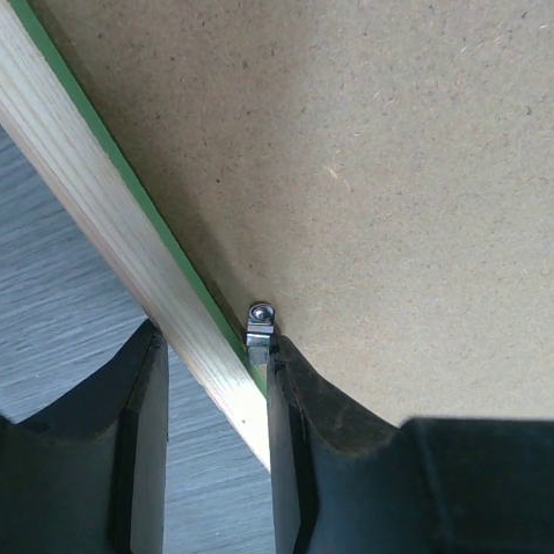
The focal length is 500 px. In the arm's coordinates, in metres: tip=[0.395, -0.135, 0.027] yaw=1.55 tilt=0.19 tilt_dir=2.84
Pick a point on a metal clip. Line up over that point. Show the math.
Metal clip: at (263, 310)
Going straight down, the gripper lands at: (223, 340)
Offset right in the picture ≈ 0.013 m
Offset up in the picture ≈ 0.007 m
Picture right, in the arm's axes = (cos(yaw), sin(yaw)) = (cos(1.55), sin(1.55)) = (0.021, 1.000)
Picture up, in the arm's axes = (-sin(yaw), cos(yaw)) = (-1.000, 0.021)
Move = offset right × picture right + offset up × picture up = 0.013 × (0.021, 1.000) + 0.007 × (-1.000, 0.021) = (-0.007, 0.013) m
Goal = tip + move = (0.395, -0.135) + (-0.007, 0.013) = (0.388, -0.122) m
Length of the move = √((-0.007)² + 0.013²) = 0.015 m
Lined up already (within 0.02 m)? 0.015 < 0.02, so yes
